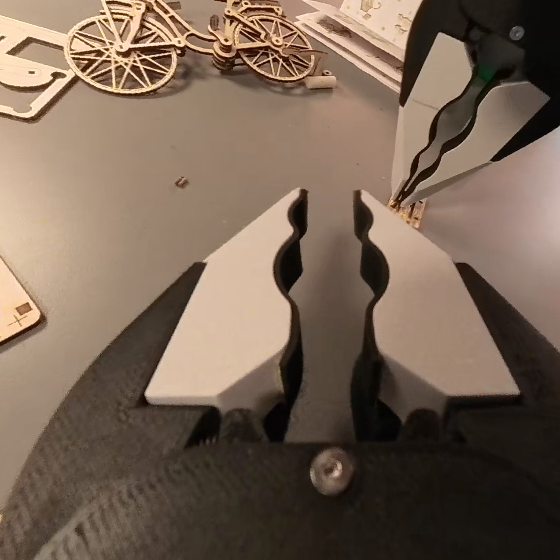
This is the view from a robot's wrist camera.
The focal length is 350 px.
Does the spot at column 284, row 143 appear closer to the camera than the open booklet at column 384, row 4 in this picture?
Options: Yes | No
Yes
Is the camera closer to the spot at column 407, row 123 than to the spot at column 414, row 281?
Options: No | Yes
No
Need depth of the spot at column 250, row 234 from the camera.
Options: 7.1 centimetres | 10.7 centimetres
10.7 centimetres
What depth would a depth sensor at the camera report for the spot at column 310, row 435?
Options: 5.4 centimetres | 26.9 centimetres | 9.2 centimetres | 15.7 centimetres
15.7 centimetres
From where this photo was taken, how far away is the spot at column 396, row 211?
Options: 23.0 centimetres | 77.2 centimetres | 141.7 centimetres | 42.1 centimetres
23.0 centimetres
Need depth of the spot at column 522, row 270 from the camera.
Options: 13.9 centimetres | 36.0 centimetres | 8.6 centimetres | 22.4 centimetres
22.4 centimetres
Can you estimate how far the open booklet at column 384, row 4 is from the spot at column 522, row 270?
Options: 61.9 centimetres | 33.7 centimetres
33.7 centimetres
How long would a straight line from the spot at column 414, row 281 to the spot at column 407, row 123 be?
Options: 27.9 centimetres | 13.4 centimetres | 6.5 centimetres
13.4 centimetres
